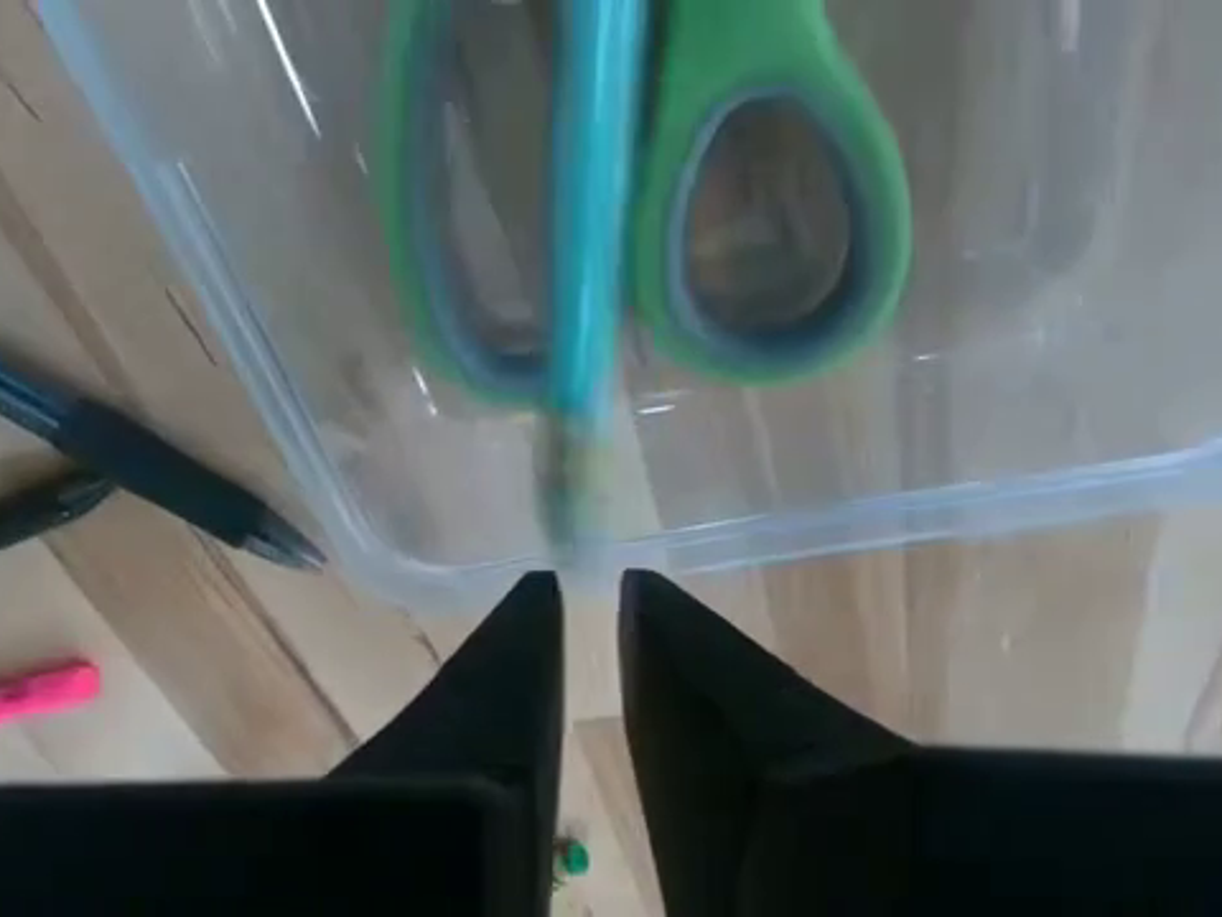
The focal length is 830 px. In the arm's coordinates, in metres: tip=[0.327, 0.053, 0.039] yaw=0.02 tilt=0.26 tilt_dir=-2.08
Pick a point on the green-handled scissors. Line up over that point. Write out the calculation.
Green-handled scissors: at (742, 52)
Going straight down, the gripper lands at: (602, 418)
Gap right in the image: about 0.013 m
Gap up in the image: about 0.063 m
Image right, in the arm's axes = (cos(yaw), sin(yaw)) = (cos(0.02), sin(0.02)) = (1.000, 0.020)
Image up, in the arm's axes = (-sin(yaw), cos(yaw)) = (-0.020, 1.000)
Move = gap right * image right + gap up * image up = 0.013 * (1.000, 0.020) + 0.063 * (-0.020, 1.000) = (0.012, 0.063) m
Target = tip + move = (0.327, 0.053) + (0.012, 0.063) = (0.339, 0.116) m
Distance to move = sqrt(0.012^2 + 0.063^2) = 0.064 m
Lined up to begin with (within 0.02 m)? 0.064 >= 0.02, so no
